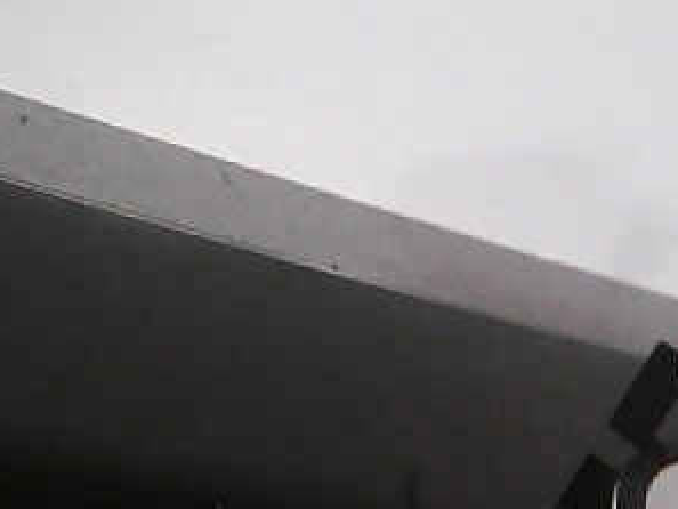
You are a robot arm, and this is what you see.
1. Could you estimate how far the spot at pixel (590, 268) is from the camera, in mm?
~668 millimeters
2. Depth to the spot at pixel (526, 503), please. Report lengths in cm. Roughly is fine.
~45 centimeters
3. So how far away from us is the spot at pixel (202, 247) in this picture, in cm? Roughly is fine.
~52 centimeters
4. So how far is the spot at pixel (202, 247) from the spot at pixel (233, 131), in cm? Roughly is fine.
~10 centimeters
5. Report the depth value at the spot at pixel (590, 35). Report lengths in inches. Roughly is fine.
~23 inches
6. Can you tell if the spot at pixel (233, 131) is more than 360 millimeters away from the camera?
Yes
